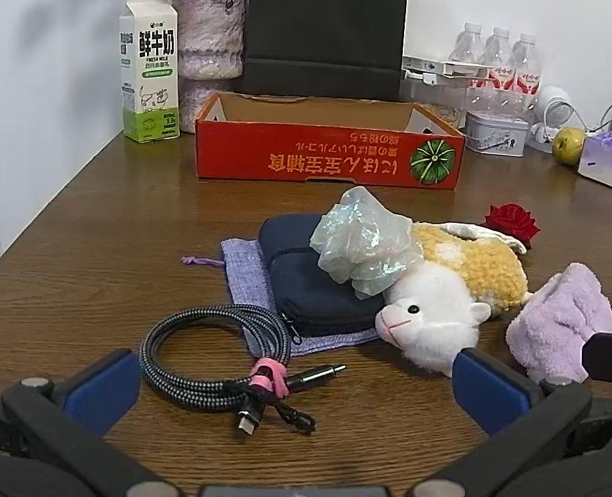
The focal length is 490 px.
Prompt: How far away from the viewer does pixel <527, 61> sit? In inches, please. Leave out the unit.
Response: 32.5

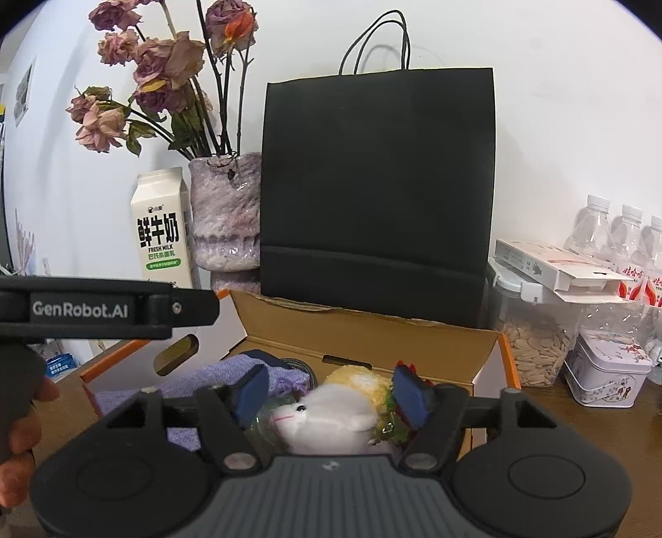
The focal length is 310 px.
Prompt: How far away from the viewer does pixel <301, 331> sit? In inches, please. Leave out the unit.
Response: 13.9

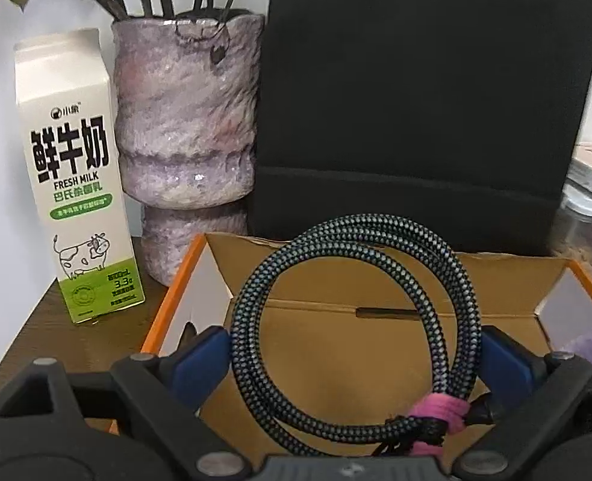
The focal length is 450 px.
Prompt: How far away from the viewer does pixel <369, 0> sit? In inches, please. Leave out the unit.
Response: 10.7

